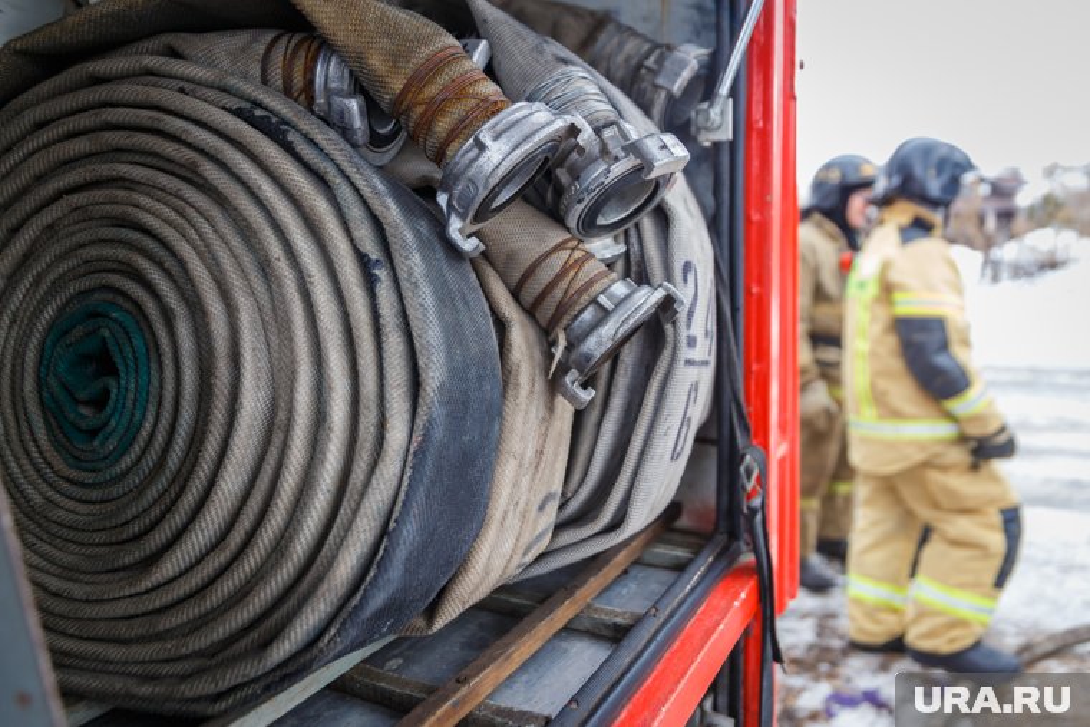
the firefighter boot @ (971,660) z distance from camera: 289 centimetres
